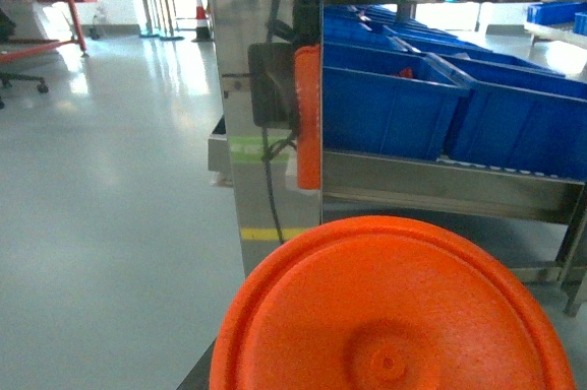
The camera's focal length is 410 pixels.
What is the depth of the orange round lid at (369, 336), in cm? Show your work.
Real size ≈ 5.4 cm
Edges: (219, 336), (555, 336)
Size in pixels = 555 − 219 = 336 px
Distance from the camera = focal length × real size ÷ size in pixels = 410 × 5.4 ÷ 336 = 6.6 cm
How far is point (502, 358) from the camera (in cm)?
6.4
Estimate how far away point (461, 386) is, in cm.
6.3
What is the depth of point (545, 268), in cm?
93.6
